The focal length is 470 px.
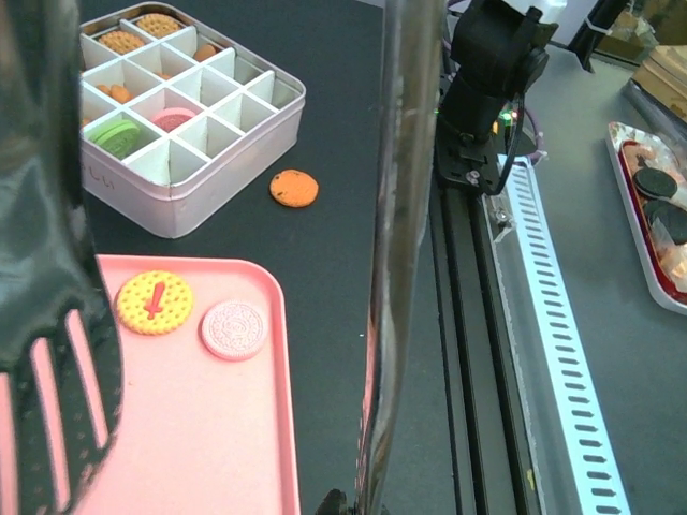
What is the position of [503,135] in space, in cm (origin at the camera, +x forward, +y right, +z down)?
(55.7, 19.3, -14.6)

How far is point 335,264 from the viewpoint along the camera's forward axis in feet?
1.246

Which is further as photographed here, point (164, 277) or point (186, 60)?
point (186, 60)

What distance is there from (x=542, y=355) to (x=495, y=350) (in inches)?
1.55

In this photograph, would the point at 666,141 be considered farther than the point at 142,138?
Yes

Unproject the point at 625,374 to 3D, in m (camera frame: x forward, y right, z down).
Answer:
(0.382, 0.236, 0.098)

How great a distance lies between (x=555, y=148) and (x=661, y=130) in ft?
0.551

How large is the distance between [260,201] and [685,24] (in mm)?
3293

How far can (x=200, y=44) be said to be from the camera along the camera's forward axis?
1.477ft

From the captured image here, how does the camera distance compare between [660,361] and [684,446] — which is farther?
[660,361]

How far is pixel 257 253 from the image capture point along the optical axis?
1.208ft

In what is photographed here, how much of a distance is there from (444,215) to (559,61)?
1.465 ft

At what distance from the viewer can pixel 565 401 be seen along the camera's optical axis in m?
0.352

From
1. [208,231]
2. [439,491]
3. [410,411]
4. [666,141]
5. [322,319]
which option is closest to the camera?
[439,491]

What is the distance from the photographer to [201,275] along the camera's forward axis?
1.115 feet

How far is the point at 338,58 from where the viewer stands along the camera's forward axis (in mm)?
567

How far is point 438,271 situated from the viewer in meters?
0.403

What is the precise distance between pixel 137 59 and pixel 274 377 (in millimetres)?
295

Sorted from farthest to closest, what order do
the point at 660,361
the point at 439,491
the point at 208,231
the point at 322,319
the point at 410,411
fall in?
1. the point at 660,361
2. the point at 208,231
3. the point at 322,319
4. the point at 410,411
5. the point at 439,491

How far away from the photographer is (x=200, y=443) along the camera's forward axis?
27.5cm

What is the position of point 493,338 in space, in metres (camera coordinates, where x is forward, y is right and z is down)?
(0.378, 0.122, 0.066)

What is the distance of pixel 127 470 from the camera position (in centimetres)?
25.7

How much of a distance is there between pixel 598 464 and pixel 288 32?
55.2cm
